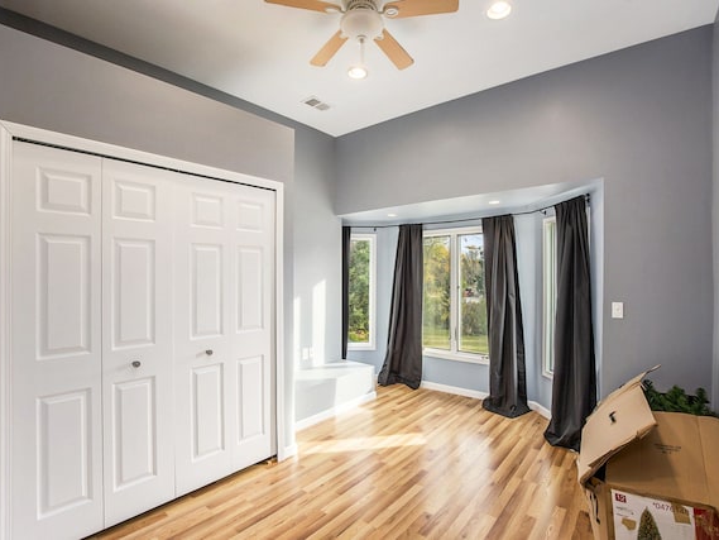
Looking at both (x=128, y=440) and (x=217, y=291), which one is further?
(x=217, y=291)

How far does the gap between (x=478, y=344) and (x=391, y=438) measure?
67.2 inches

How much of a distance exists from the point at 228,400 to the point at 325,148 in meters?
3.03

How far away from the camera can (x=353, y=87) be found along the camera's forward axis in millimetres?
3399

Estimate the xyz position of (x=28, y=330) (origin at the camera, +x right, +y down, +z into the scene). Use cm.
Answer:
(-161, 30, 195)

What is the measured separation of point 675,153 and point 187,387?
3577 millimetres

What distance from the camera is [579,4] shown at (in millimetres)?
2240

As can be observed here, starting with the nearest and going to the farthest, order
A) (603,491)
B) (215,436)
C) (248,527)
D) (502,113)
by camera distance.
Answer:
(603,491)
(248,527)
(215,436)
(502,113)

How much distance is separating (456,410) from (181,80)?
13.3 feet

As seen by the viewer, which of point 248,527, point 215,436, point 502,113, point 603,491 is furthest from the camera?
point 502,113

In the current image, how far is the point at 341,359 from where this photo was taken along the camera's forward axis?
4802 mm

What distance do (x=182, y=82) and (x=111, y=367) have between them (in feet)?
7.78

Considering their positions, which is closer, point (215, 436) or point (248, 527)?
point (248, 527)

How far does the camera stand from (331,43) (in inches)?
90.8

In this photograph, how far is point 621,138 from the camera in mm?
2677

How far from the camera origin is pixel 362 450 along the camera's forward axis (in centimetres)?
316

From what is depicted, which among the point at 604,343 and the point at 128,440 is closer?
the point at 128,440

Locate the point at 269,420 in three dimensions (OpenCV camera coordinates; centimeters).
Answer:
(-68, 114, 295)

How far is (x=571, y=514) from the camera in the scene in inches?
88.1

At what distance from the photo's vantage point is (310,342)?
4381mm

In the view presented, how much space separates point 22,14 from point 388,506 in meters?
3.89

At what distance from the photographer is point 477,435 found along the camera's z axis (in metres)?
3.38

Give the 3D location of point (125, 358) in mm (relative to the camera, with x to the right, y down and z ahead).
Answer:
(-1332, 506, 2259)
